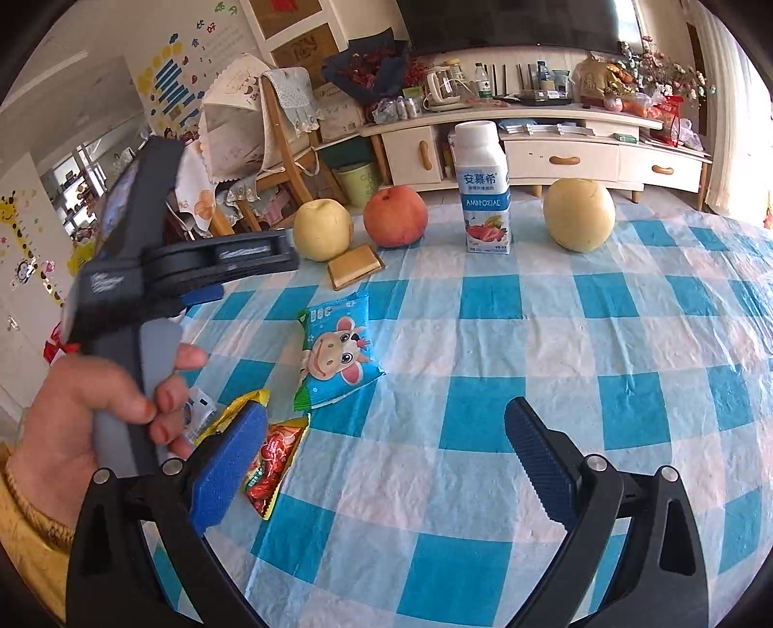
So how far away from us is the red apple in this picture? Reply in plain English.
31.4 cm.

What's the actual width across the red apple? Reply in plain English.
The red apple: about 7.5 cm.

